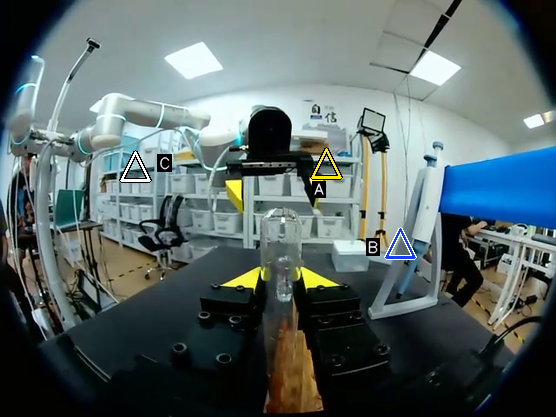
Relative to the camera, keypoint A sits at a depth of 201cm.
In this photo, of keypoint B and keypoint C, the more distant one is keypoint C.
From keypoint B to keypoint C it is 325cm.
